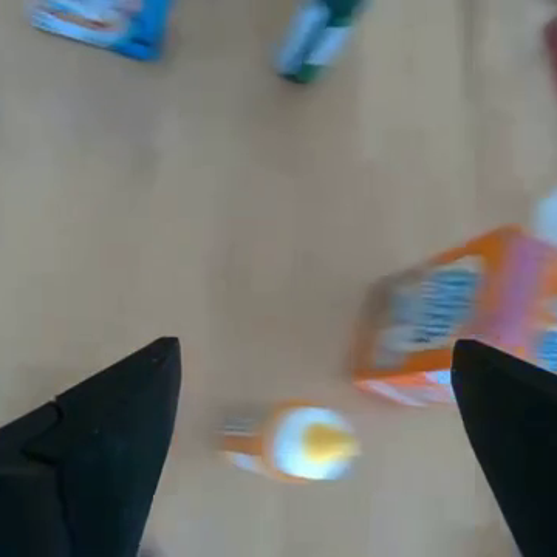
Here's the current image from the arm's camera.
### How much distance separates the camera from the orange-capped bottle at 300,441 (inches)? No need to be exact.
8 in

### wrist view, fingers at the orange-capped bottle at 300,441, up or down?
Down

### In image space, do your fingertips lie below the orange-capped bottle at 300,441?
No

